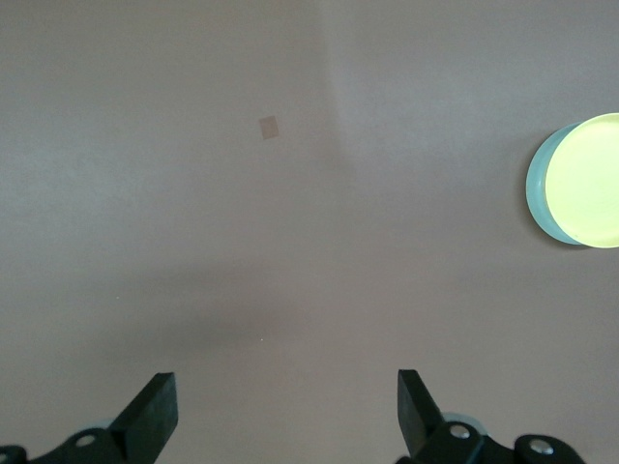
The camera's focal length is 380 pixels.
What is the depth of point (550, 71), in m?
0.525
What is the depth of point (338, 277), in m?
0.565
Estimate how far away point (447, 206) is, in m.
0.551
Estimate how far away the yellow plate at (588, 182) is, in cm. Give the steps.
Actual span ≈ 17.0 cm
Opposite edges: (582, 123), (582, 243)
Span in the image = 243 − 123 = 120 px
Depth = focal length × actual span / span in the image = 380 × 17.0 / 120 = 53.8 cm
